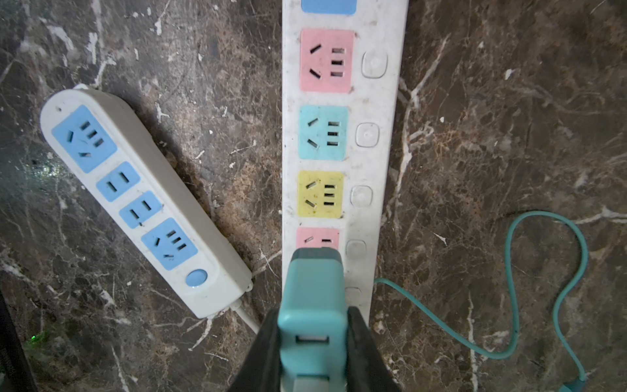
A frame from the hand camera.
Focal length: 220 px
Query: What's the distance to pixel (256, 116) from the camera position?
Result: 17.8cm
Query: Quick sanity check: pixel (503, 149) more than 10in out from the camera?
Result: no
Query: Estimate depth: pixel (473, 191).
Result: 19.7cm
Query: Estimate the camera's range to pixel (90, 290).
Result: 22.1cm
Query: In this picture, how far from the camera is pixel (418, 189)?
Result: 19.6cm
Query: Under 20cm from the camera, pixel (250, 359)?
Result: yes
